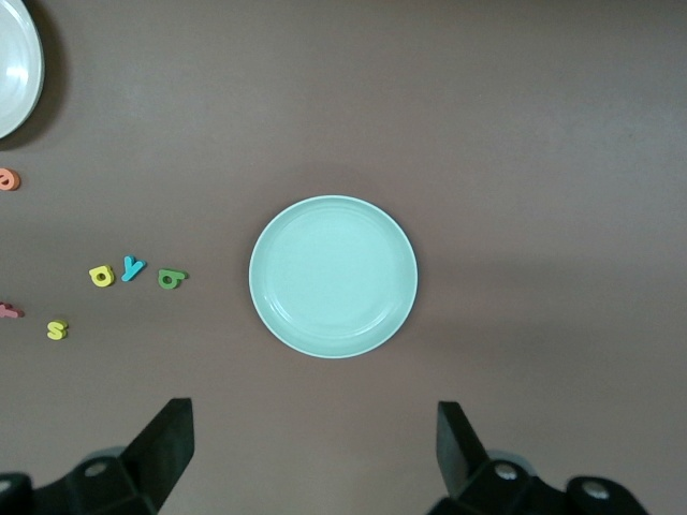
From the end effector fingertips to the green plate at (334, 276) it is 35.1 cm.
